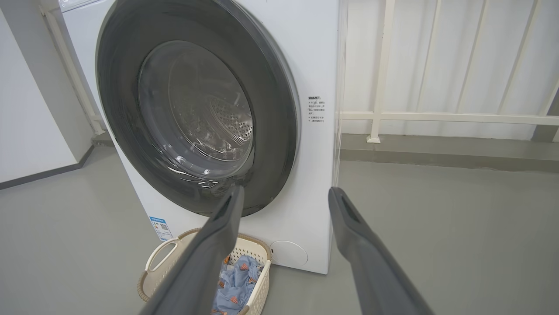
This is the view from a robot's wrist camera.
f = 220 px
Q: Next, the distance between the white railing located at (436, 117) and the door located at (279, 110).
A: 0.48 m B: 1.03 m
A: B
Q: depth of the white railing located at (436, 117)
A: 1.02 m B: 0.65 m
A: A
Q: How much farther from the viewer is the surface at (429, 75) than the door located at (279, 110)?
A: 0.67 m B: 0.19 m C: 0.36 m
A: A
